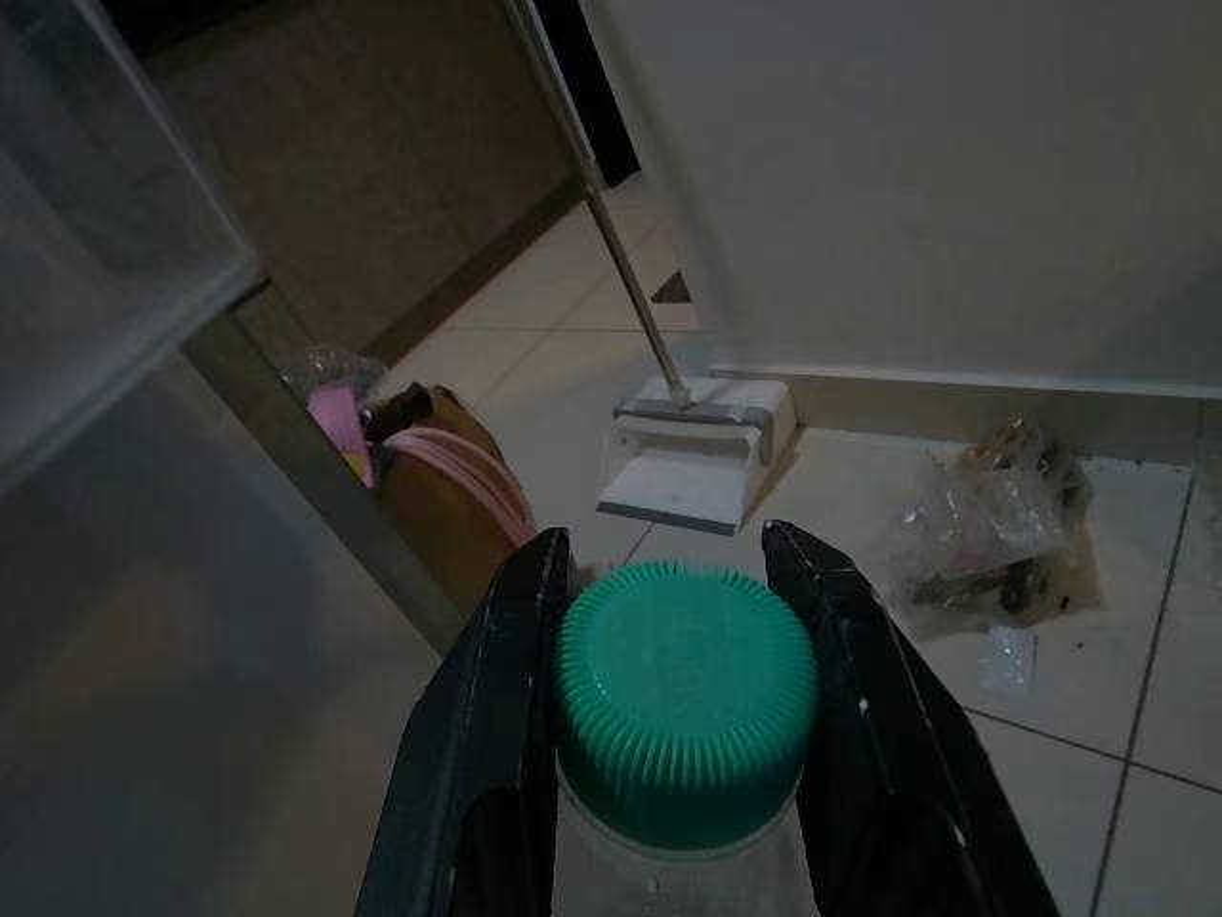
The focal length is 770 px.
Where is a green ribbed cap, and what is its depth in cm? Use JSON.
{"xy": [684, 663], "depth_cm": 7.5}
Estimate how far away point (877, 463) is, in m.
0.917
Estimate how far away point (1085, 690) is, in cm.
65.1
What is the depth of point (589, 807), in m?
0.075
